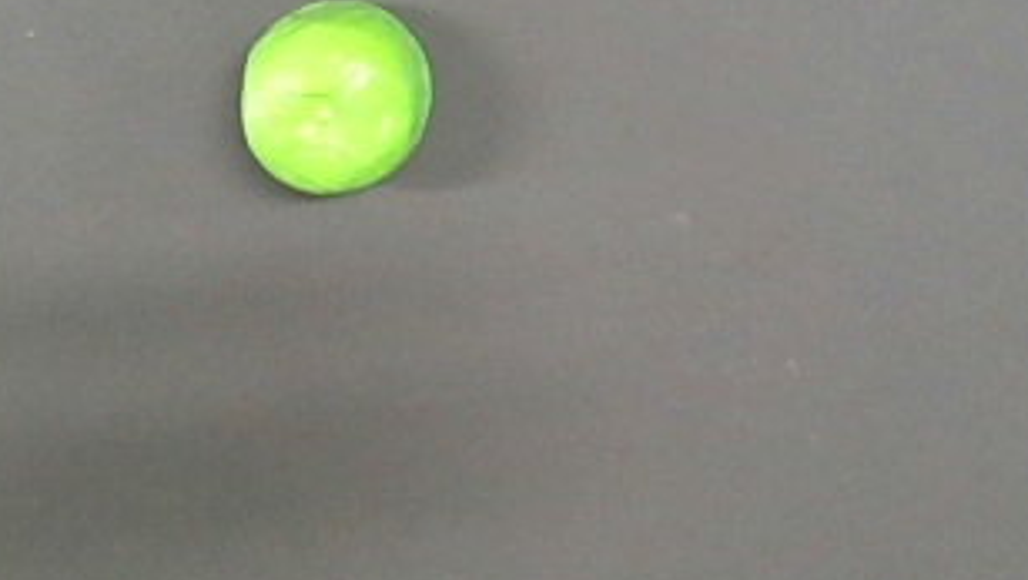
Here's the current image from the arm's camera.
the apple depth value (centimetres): 48.9
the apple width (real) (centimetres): 7.6
